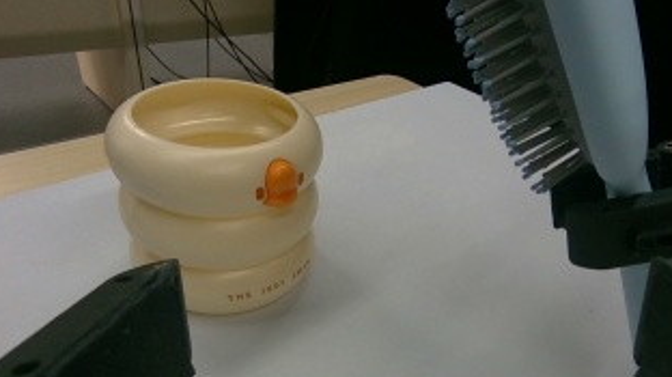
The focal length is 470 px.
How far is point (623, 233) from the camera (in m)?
0.152
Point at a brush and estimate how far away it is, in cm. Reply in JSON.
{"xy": [548, 33], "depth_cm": 12.6}
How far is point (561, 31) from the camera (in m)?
0.120
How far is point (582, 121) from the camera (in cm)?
12.9
